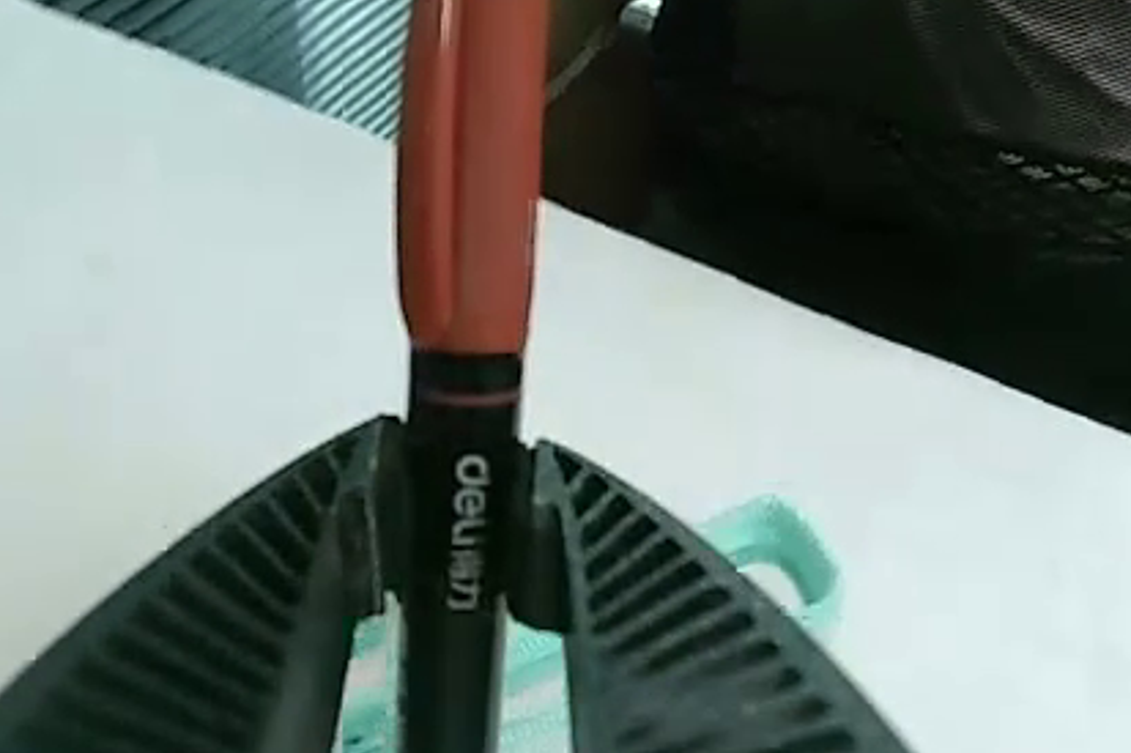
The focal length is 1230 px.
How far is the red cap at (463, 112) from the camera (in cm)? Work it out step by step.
Actual size ≈ 1.4 cm
Edge pixels: (405, 109), (541, 117)
Apparent size = √((541 − 405)² + (117 − 109)²) = 136 px
Depth = focal length × actual size / apparent size = 1230 × 1.4 / 136 = 12.7 cm
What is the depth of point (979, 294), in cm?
87.4
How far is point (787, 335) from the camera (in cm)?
57.7
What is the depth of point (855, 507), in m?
0.510
